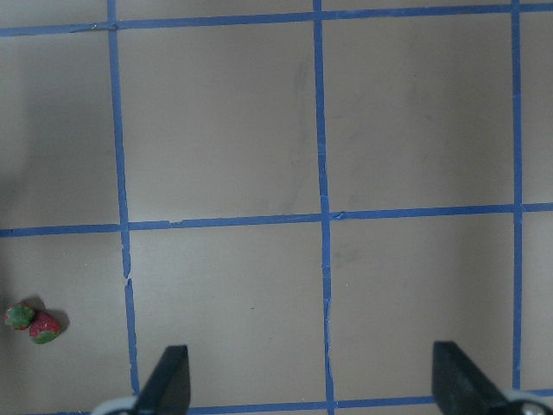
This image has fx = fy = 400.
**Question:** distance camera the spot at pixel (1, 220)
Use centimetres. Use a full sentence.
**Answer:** The depth of the spot at pixel (1, 220) is 48.3 centimetres.

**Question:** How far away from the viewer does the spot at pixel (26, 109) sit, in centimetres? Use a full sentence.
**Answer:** In camera coordinates, the spot at pixel (26, 109) has a depth of 47.3 centimetres.

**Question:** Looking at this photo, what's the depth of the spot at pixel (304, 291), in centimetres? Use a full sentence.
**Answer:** The distance between the lens and the spot at pixel (304, 291) is 49.6 centimetres.

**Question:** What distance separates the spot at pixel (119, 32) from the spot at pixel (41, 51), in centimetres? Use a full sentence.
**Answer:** The straight-line distance between the spot at pixel (119, 32) and the spot at pixel (41, 51) is 9.5 centimetres.

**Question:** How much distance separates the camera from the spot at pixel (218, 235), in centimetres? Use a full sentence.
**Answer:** Seen from the camera, the spot at pixel (218, 235) lies at a depth of 48.9 centimetres.

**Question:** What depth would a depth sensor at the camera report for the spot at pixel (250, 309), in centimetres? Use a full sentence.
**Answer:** Seen from the camera, the spot at pixel (250, 309) lies at a depth of 49.6 centimetres.

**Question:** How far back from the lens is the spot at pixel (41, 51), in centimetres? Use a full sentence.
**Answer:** Seen from the camera, the spot at pixel (41, 51) lies at a depth of 46.8 centimetres.

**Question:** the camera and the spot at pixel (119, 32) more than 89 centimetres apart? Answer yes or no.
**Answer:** no

